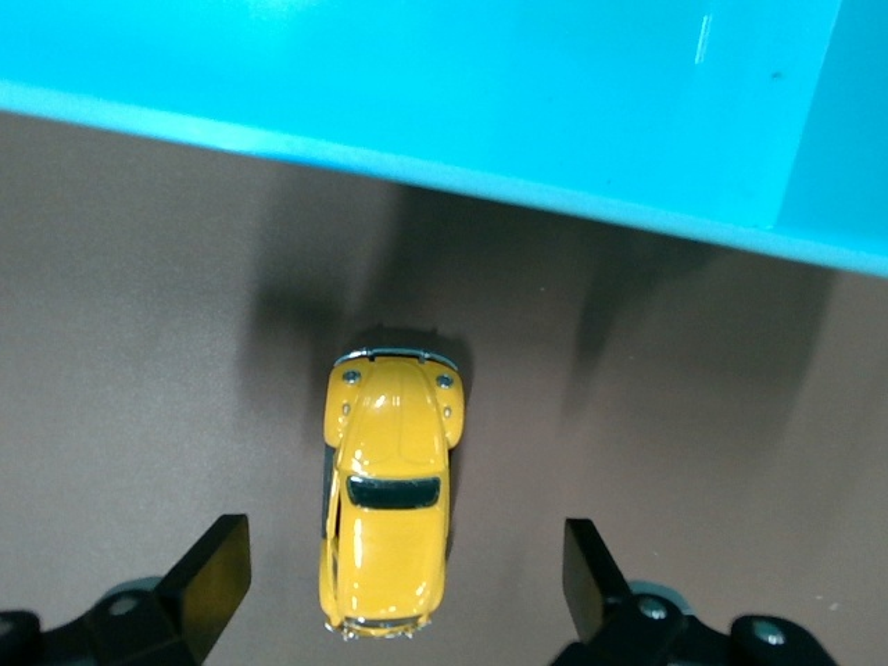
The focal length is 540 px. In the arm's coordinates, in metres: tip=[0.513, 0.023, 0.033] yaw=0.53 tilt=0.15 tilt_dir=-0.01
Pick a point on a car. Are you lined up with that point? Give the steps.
Car: at (390, 486)
Spot straight below the gripper: (408, 503)
Error right in the image ≈ -0.006 m
Error up in the image ≈ 0.006 m
Image right, in the arm's axes = (cos(yaw), sin(yaw)) = (cos(0.53), sin(0.53)) = (0.863, 0.506)
Image up, in the arm's axes = (-sin(yaw), cos(yaw)) = (-0.506, 0.863)
Move = error right × image right + error up × image up = -0.006 × (0.863, 0.506) + 0.006 × (-0.506, 0.863) = (-0.008, 0.002) m
Target = tip + move = (0.513, 0.023) + (-0.008, 0.002) = (0.505, 0.025) m
Distance to move = √((-0.008)² + 0.002²) = 0.008 m
Lined up (within 0.02 m)? 0.008 < 0.02, so yes
